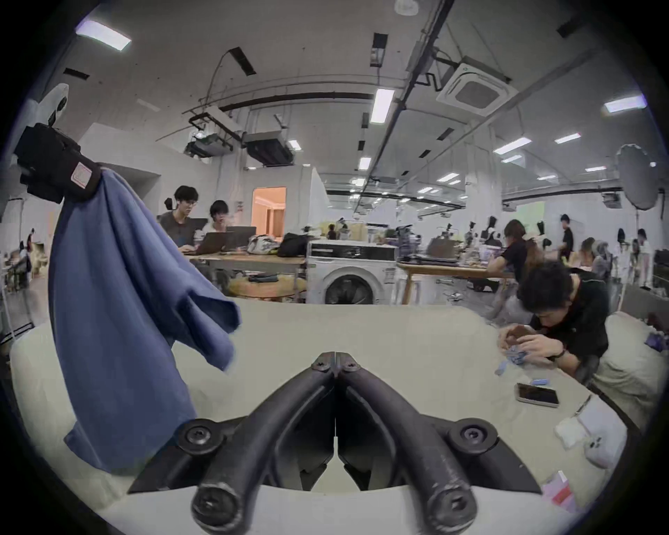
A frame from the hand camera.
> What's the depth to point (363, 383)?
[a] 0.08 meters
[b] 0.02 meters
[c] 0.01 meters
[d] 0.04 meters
a
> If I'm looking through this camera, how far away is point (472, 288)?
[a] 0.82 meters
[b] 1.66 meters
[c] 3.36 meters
c
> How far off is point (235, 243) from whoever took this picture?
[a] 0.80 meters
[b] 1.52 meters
b
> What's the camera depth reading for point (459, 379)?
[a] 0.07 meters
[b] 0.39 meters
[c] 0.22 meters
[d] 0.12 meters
b
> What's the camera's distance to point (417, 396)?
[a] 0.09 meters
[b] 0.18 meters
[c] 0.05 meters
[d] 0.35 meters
d
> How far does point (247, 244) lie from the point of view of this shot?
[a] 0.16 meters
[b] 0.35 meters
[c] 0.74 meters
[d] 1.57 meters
d
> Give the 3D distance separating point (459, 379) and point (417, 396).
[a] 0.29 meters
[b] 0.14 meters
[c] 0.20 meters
b
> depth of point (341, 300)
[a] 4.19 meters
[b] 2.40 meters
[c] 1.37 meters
c
